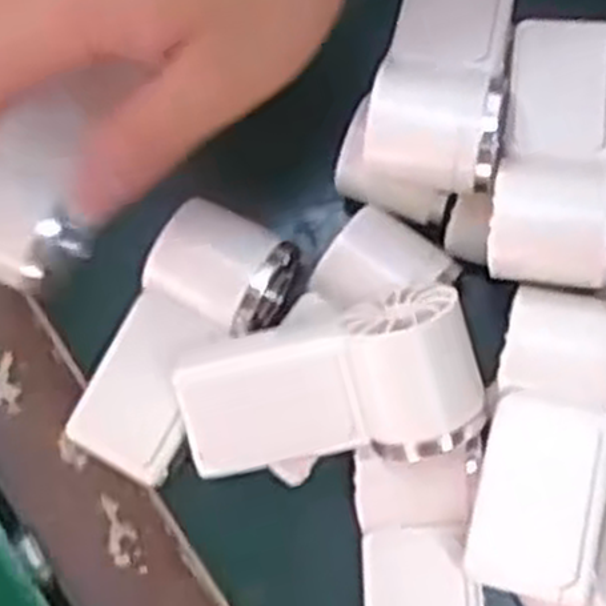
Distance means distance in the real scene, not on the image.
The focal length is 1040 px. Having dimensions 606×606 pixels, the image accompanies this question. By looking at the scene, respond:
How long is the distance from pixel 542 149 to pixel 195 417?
0.459 feet

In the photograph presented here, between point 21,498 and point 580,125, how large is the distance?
24.2cm

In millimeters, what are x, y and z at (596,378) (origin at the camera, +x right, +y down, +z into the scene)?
(92, 24, 326)

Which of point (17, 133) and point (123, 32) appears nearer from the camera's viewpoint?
point (123, 32)

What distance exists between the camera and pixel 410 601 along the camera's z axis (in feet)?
1.17

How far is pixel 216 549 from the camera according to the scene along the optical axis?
0.39 metres

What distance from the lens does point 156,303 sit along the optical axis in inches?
14.73

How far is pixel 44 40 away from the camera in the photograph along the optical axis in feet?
1.07

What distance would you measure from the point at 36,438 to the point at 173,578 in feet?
0.23

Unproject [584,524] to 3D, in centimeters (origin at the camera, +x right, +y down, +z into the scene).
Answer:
(8.5, 6.6, 31.8)

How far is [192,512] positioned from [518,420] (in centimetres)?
12.8

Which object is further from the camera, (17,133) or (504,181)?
(17,133)

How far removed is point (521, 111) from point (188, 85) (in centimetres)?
10.9

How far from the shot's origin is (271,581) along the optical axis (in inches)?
15.40

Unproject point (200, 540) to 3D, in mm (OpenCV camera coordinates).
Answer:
(-35, 82, 392)

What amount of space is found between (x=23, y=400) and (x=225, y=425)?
0.10m

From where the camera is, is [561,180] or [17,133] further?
[17,133]

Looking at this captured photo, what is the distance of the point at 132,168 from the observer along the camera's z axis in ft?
1.10

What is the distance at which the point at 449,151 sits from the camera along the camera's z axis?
1.079ft

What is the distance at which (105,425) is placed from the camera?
37.4 centimetres

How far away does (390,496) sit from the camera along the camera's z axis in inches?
13.98
